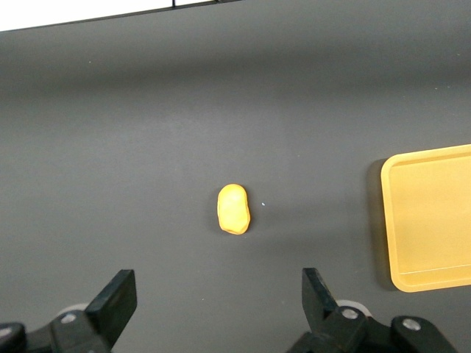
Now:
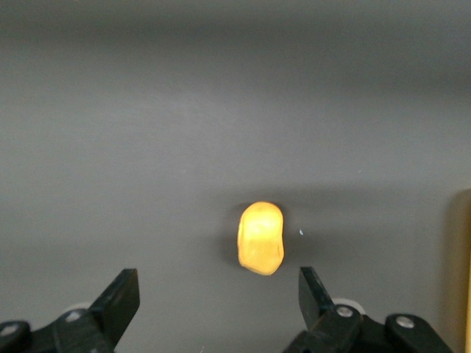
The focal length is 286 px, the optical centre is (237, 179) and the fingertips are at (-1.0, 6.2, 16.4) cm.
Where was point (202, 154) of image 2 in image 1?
[186, 156]
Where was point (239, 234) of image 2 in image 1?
[218, 208]
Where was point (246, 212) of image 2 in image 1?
[221, 192]
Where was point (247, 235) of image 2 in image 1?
[223, 207]
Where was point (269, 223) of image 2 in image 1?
[236, 197]
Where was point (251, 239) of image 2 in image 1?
[225, 209]
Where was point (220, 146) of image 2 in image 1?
[199, 149]
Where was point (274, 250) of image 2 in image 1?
[242, 215]
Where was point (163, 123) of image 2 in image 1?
[157, 138]
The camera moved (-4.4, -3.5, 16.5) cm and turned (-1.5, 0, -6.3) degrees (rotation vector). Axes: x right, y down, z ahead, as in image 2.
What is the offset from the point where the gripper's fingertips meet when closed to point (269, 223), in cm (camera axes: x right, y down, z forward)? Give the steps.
Same point in image 1: (236, 197)
Lens distortion: small
Without the rotation = (236, 197) rotated by (1.5, 0, 6.3) degrees = (234, 189)
Parallax in x = 234 − 269 = -35 px
Pixels from centre = 234 − 237 = -3 px
Depth = (focal length × move right − pixels from centre × move ahead) / parallax = (286 × (-4.4) − (-3) × 16.5) / (-35) = (-1258.4 − (-49.5)) / (-35) = -1208.9 / (-35) = 34.5 cm
Right of the camera = (x − centre x) × depth / focal length = (269 − 237) × 34.5 / 286 = 3.9 cm
Down from the camera = (y − centre y) × depth / focal length = (223 − 179) × 34.5 / 286 = 5.3 cm
From the fingertips = (right, down, depth) − fingertips = (3.9, 5.3, 34.5) − (-1.0, 6.2, 16.4) = (4.9, -0.9, 18.1) cm
Between the fingers? no
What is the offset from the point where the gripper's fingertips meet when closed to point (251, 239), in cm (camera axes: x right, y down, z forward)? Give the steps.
Same point in image 1: (225, 209)
Lens distortion: small
Without the rotation = (225, 209) rotated by (1.5, 0, 6.3) degrees = (222, 200)
Parallax in y = 200 − 239 = -39 px
Pixels from centre = 200 − 179 = 21 px
Depth = (focal length × move down − pixels from centre × move ahead) / parallax = (286 × (-3.5) − 21 × 16.5) / (-39) = (-1001 − 346.5) / (-39) = -1347.5 / (-39) = 34.6 cm
Right of the camera = (x − centre x) × depth / focal length = (251 − 237) × 34.6 / 286 = 1.7 cm
Down from the camera = (y − centre y) × depth / focal length = (239 − 179) × 34.6 / 286 = 7.3 cm
From the fingertips = (right, down, depth) − fingertips = (1.7, 7.3, 34.6) − (-1.0, 6.2, 16.4) = (2.7, 1.1, 18.2) cm
Between the fingers? no
